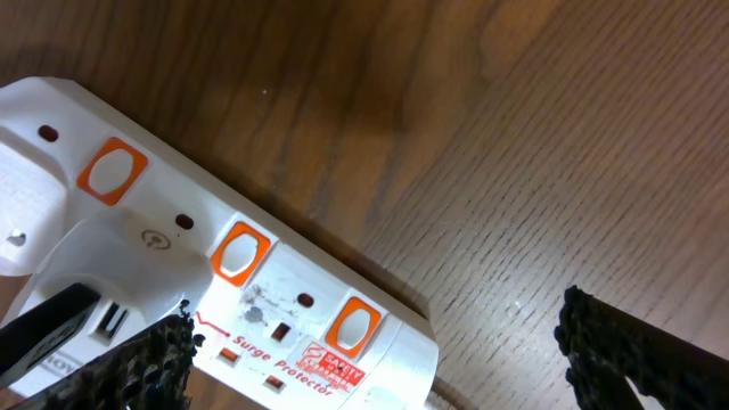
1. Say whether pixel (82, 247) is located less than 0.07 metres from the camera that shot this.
no
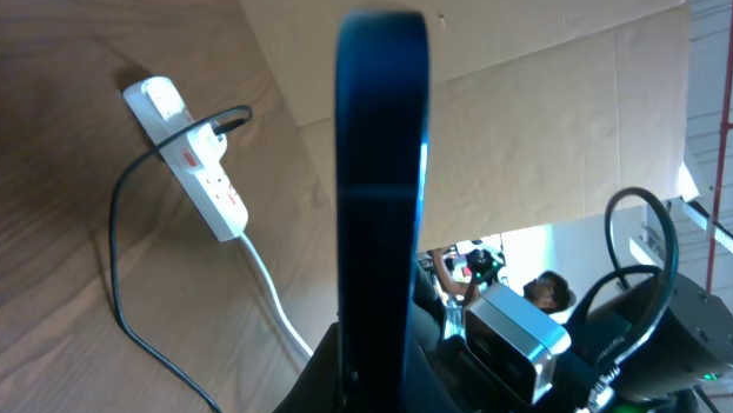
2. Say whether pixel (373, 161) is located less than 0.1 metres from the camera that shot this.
yes
